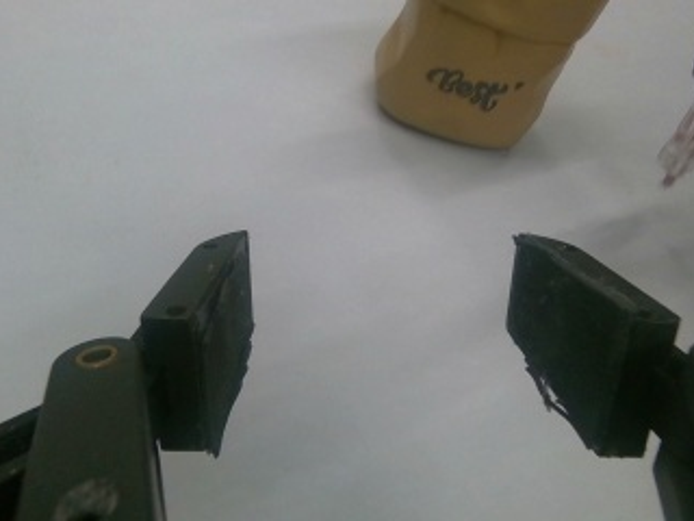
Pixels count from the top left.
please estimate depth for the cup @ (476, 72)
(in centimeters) 19.4 centimeters.
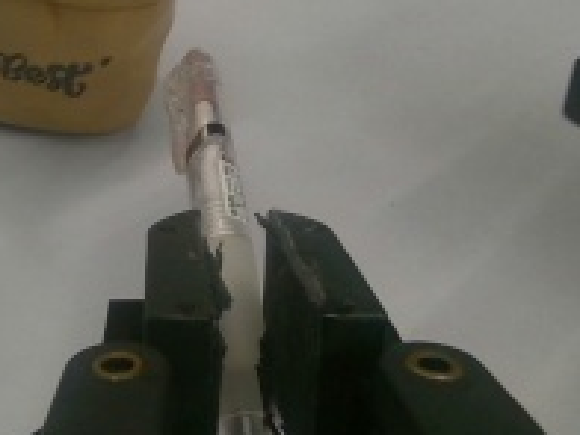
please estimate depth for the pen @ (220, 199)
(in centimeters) 12.5 centimeters.
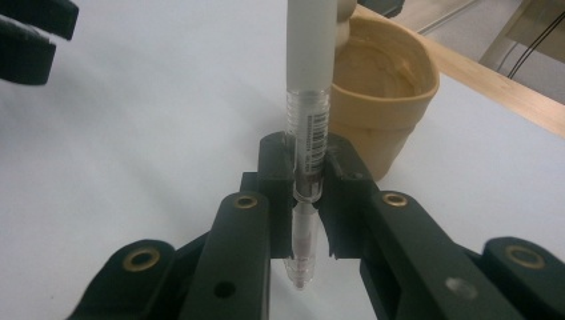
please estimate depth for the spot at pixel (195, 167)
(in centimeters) 18.5 centimeters.
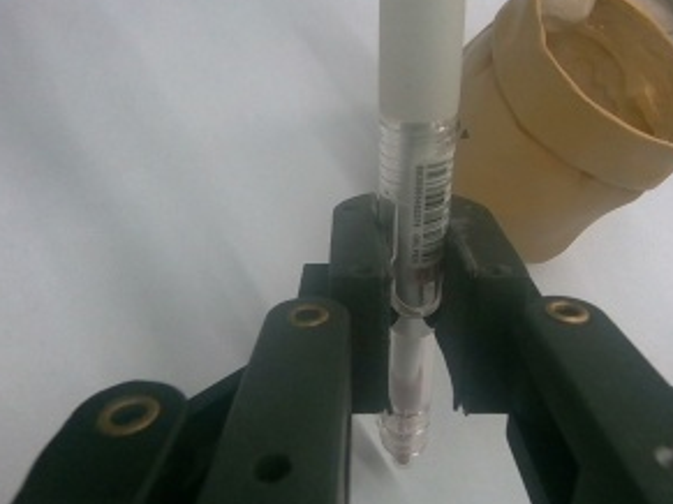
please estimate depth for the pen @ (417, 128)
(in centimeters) 8.3 centimeters.
